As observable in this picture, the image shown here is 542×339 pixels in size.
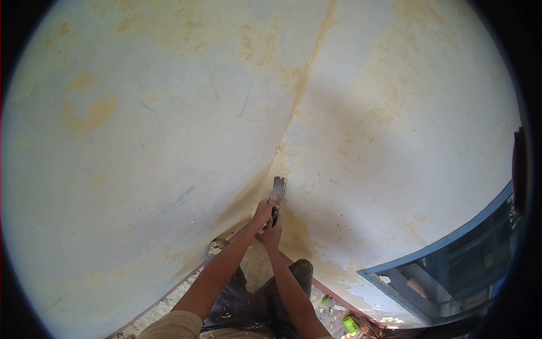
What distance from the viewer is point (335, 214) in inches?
19.07

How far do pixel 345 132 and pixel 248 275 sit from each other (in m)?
0.925

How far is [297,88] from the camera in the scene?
33.2cm

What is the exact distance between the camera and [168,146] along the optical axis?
17.8 cm

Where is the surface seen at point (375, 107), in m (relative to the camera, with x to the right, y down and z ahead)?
(0.219, -0.123, 0.262)

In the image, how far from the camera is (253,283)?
0.860 m

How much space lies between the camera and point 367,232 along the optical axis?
16.76 inches

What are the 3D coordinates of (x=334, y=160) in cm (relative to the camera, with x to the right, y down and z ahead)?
(17.8, -2.5, 39.5)

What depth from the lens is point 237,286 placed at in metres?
0.479

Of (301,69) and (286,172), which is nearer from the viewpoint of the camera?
(301,69)

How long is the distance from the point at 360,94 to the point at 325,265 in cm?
71.5

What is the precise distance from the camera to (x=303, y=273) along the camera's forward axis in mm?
571

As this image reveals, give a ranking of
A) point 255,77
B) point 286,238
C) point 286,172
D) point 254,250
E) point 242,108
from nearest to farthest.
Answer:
point 255,77 < point 242,108 < point 286,172 < point 286,238 < point 254,250

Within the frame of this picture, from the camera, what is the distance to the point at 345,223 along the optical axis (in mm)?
472

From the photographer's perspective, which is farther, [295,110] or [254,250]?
[254,250]

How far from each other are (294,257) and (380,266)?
0.463m

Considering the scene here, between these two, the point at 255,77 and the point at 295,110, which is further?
the point at 295,110

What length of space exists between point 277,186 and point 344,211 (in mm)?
229

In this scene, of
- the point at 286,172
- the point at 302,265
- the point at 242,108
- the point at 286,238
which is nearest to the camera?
the point at 242,108

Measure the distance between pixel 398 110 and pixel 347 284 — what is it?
31.88 inches

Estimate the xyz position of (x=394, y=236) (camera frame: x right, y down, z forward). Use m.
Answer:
(0.381, 0.186, 0.361)

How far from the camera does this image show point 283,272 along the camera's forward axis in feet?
1.415

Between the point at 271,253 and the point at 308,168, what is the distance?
27.3 cm
